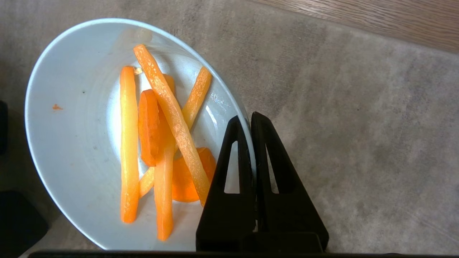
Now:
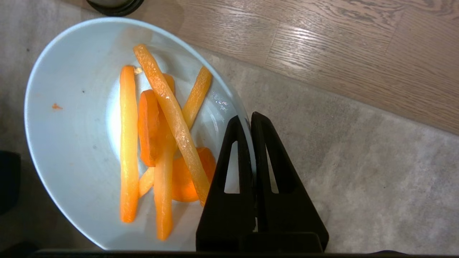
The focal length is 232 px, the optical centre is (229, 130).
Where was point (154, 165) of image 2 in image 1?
moved
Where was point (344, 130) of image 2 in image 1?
[312, 51]
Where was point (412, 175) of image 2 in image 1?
[386, 94]
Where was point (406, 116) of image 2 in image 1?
[376, 32]
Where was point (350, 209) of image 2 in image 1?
[325, 136]
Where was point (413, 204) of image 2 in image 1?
[389, 125]
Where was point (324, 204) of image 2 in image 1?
[297, 131]
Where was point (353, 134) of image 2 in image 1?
[322, 55]
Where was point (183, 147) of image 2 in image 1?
moved
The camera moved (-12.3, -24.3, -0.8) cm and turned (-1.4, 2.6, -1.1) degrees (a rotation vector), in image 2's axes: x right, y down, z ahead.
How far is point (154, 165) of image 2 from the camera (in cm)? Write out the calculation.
In image 1: it moved, so can't triangulate
Depth by eye ≈ 12.8 cm
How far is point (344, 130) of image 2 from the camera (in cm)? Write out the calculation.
In image 1: (312, 51)
Lens distortion: small
Without the rotation = (312, 51) rotated by (1.4, -2.6, 1.1) degrees = (302, 47)
Parallax in y = 47 - 130 = -83 px
Pixels from centre = 47 - 130 = -83 px
Depth = (focal length · move down - pixels from centre · move ahead) / parallax = (232 · (-24.3) - (-83) · (-0.8)) / (-83) = (-5637.6 - 66.4) / (-83) = -5704 / (-83) = 68.7 cm
